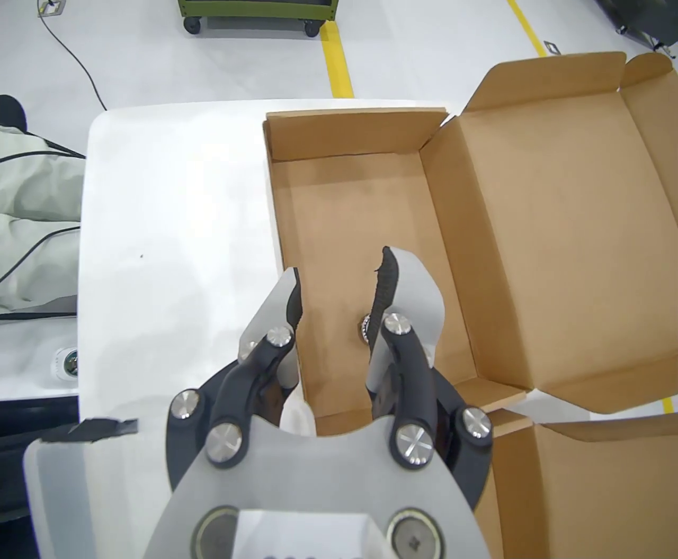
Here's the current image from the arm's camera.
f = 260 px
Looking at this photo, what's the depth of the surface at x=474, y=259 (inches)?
10.9in
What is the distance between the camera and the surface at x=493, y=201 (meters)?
0.254m
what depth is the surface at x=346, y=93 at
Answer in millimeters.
1018mm
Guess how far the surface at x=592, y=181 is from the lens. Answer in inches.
9.4in
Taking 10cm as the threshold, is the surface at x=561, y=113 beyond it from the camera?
Yes
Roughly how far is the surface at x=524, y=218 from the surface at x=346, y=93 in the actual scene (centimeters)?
102.6cm
